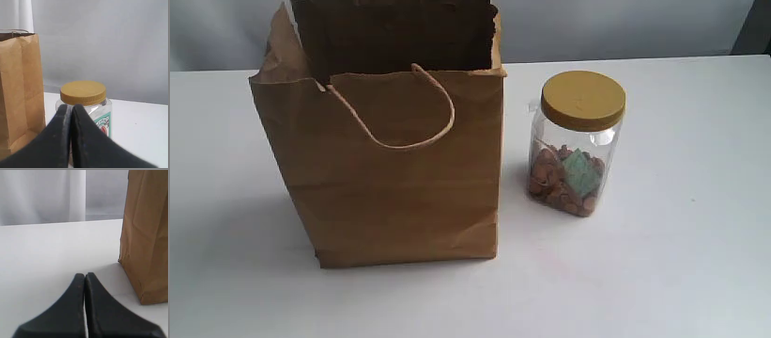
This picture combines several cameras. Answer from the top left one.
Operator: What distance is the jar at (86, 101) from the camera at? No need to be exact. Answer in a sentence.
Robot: I'd estimate 36 centimeters.
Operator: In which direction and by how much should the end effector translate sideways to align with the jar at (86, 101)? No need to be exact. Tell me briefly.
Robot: For the jar at (86, 101): 3 centimeters right.
